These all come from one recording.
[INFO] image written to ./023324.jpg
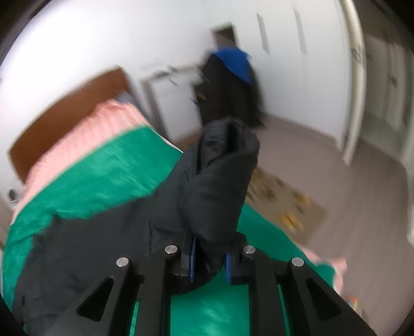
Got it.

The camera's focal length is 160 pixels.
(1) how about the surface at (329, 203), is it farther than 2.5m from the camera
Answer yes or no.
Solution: no
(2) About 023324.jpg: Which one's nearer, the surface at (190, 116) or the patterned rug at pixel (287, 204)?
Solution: the patterned rug at pixel (287, 204)
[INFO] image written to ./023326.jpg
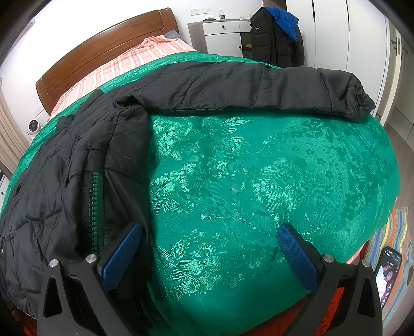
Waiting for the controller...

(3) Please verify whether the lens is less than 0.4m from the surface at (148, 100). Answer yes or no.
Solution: yes
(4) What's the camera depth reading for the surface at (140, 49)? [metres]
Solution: ~1.32m
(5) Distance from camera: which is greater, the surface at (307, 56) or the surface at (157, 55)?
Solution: the surface at (307, 56)
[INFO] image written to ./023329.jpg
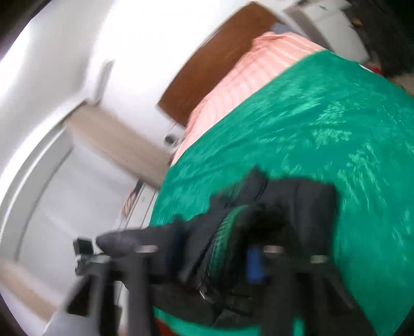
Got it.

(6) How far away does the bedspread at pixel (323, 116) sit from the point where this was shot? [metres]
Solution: ~0.40m
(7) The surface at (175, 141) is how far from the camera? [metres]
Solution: ~2.61m
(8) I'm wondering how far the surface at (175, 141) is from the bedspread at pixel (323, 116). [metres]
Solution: ~2.43m
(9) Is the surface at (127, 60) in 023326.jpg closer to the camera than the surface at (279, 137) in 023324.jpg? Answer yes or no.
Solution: yes
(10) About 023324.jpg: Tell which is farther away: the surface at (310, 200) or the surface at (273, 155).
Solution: the surface at (273, 155)
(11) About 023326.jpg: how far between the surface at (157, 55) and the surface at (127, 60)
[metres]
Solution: ~0.38m
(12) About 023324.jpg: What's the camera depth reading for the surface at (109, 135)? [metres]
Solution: ~1.17m
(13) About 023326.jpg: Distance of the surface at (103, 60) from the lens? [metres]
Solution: ~1.26m
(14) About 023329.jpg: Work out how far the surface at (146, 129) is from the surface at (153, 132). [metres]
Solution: ~0.16m
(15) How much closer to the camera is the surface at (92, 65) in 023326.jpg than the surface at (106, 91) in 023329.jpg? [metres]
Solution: 0.87m
